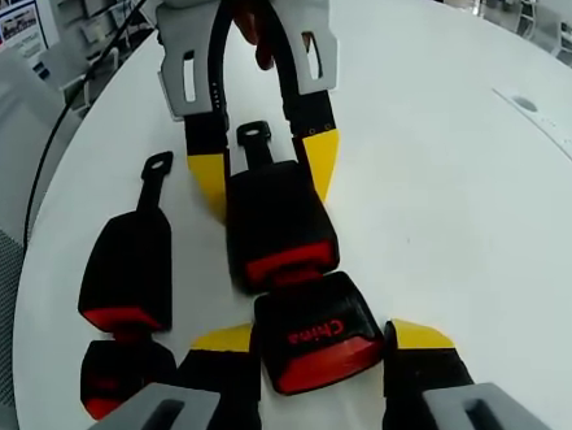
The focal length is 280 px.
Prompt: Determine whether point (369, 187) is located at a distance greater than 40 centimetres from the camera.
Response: No.

